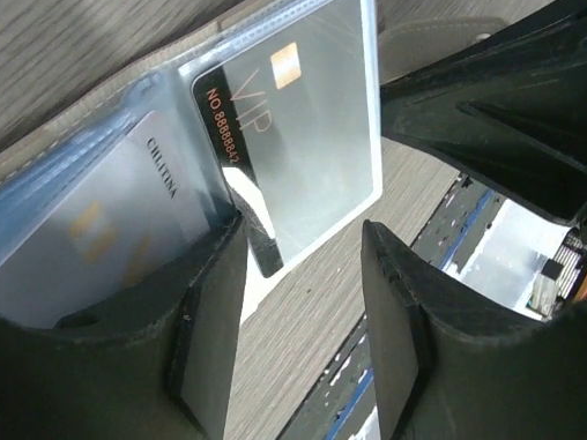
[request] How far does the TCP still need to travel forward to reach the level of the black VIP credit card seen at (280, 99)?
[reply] 0.7 in
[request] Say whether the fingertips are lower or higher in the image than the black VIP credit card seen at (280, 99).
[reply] lower
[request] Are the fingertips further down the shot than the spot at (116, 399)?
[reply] no
